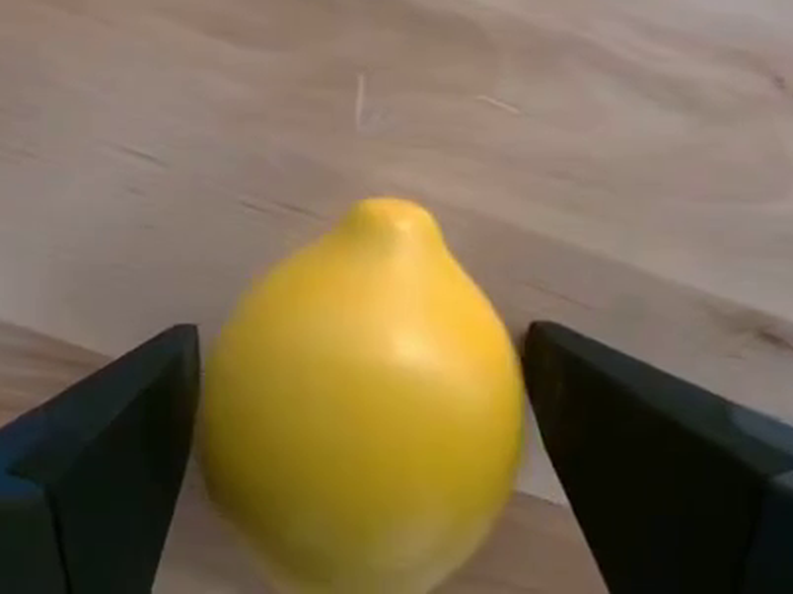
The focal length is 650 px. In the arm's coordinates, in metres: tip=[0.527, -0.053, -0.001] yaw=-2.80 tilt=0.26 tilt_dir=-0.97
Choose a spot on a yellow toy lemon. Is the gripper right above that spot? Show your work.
Yellow toy lemon: pixel (363, 415)
Spot straight below the gripper: (376, 354)
Gap right in the image ≈ -0.003 m
Gap up in the image ≈ -0.003 m
Image right, in the arm's axes = (cos(yaw), sin(yaw)) = (cos(-2.80), sin(-2.80)) = (-0.942, -0.335)
Image up, in the arm's axes = (-sin(yaw), cos(yaw)) = (0.335, -0.942)
Move = gap right × image right + gap up × image up = -0.003 × (-0.942, -0.335) + (-0.003) × (0.335, -0.942) = (0.002, 0.004) m
Target = tip + move = (0.527, -0.053) + (0.002, 0.004) = (0.529, -0.049) m
Distance to move = √(0.002² + 0.004²) = 0.004 m
Lined up (within 0.02 m)? 0.004 < 0.02, so yes
